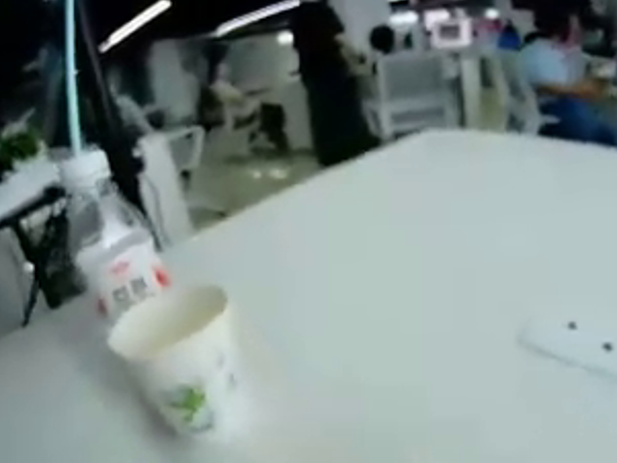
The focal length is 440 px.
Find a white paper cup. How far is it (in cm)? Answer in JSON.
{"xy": [181, 345], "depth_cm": 21.6}
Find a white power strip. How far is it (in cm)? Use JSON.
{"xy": [609, 363], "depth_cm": 23.1}
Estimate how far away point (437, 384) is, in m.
0.263
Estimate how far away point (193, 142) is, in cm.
254.2
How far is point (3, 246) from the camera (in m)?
1.438
